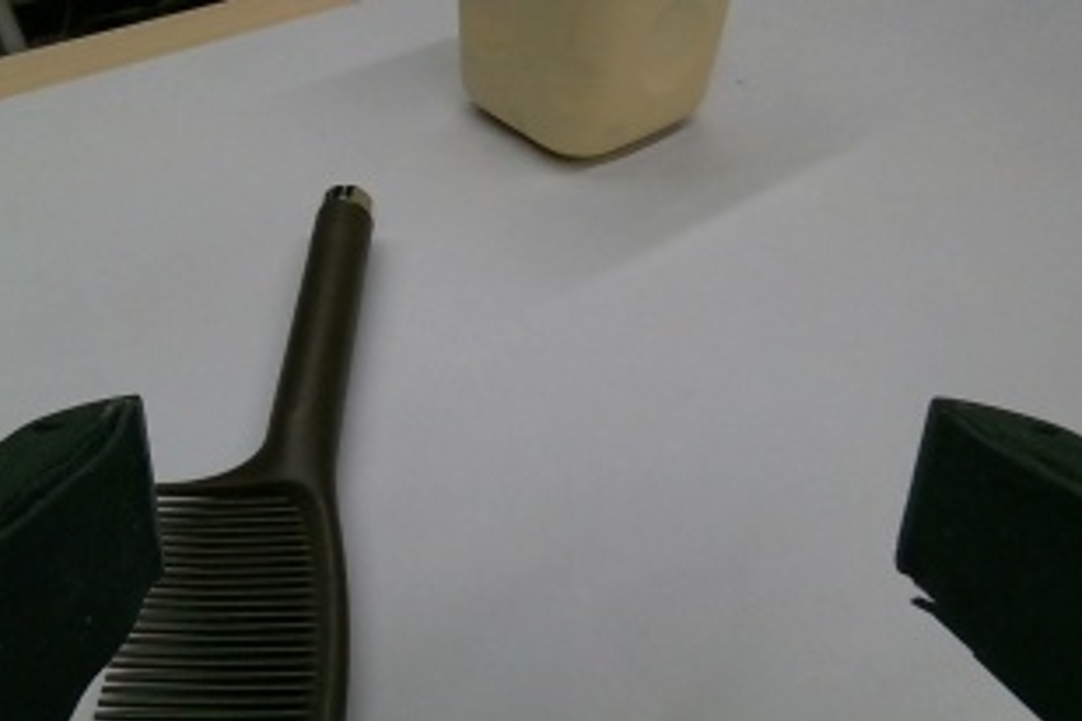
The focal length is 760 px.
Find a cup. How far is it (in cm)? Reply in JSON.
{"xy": [593, 68], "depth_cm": 26.1}
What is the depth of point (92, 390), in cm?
21.6
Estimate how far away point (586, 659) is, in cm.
16.5
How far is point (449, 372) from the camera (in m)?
0.22
